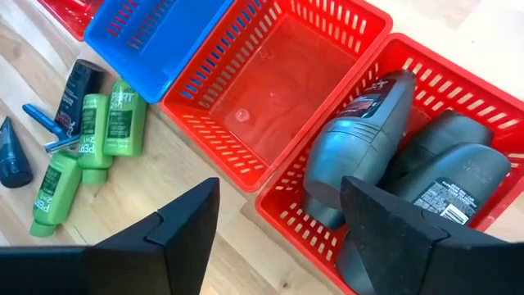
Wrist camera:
- Which direction, right or left, would you tug the outer red tray at (x=458, y=90) to get it farther from the middle of the image?
= right
- Shifting the gripper to the camera's left: is that moving closer to the blue stick at (x=41, y=115)?
= yes
